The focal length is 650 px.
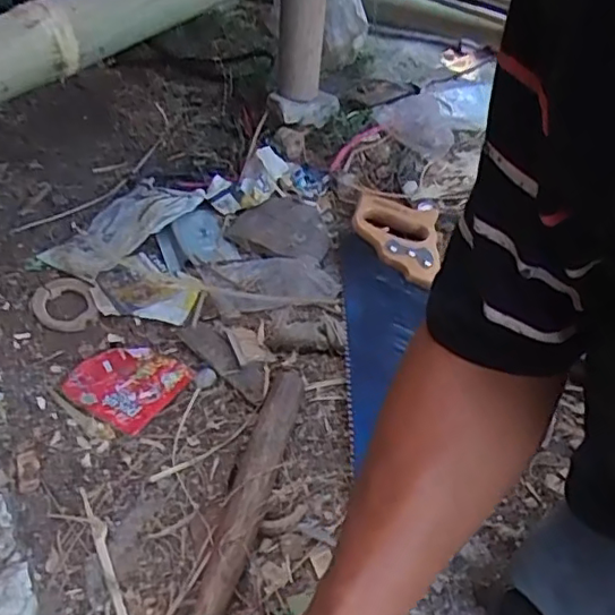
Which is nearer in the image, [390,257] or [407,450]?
[407,450]

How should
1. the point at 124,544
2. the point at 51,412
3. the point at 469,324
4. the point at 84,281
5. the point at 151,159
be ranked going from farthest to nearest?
the point at 151,159 > the point at 84,281 > the point at 51,412 > the point at 124,544 > the point at 469,324

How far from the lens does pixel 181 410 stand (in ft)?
2.159

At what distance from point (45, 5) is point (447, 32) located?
1.108m

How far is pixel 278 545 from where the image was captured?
1.793 ft

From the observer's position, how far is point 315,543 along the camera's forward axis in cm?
54.4

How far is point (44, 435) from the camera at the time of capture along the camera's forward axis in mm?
620

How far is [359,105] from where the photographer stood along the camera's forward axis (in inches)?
44.46

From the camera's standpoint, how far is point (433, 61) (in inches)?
52.79

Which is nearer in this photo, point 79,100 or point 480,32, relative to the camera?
point 79,100

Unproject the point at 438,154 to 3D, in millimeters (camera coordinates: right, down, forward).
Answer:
(214, -249, 1051)

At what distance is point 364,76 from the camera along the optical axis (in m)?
1.222

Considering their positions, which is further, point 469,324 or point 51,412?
point 51,412

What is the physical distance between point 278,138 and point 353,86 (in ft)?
0.780

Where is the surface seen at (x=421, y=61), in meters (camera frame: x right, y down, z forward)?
(0.236, -0.507, 1.330)

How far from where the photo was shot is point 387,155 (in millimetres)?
1061

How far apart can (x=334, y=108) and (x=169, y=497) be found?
736 millimetres

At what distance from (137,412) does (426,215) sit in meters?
0.504

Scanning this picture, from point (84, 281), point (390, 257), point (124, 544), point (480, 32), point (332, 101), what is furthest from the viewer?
point (480, 32)

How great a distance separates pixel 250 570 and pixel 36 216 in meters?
0.549

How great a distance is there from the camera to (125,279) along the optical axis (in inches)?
30.77

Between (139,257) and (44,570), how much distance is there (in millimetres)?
389

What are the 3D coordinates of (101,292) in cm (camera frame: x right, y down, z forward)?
(-24.0, -1.7, 75.1)
